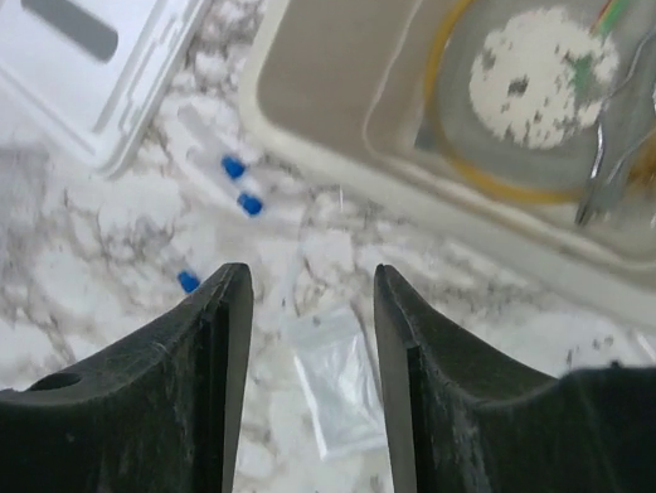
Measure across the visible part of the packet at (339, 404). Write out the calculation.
True span ≈ 9.7 cm
Opposite edges: (317, 312), (352, 454)
Span in pixels = √((352 − 317)² + (454 − 312)²) = 146 px
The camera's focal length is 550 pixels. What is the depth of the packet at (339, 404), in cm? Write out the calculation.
Distance from the camera = focal length × true span / span in pixels = 550 × 9.7 / 146 = 36.5 cm
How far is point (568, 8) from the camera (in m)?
0.322
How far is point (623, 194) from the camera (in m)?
0.291
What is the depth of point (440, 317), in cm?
10.0
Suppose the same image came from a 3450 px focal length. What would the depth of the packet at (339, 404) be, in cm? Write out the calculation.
Distance from the camera = focal length × true span / span in pixels = 3450 × 9.7 / 146 = 229.2 cm
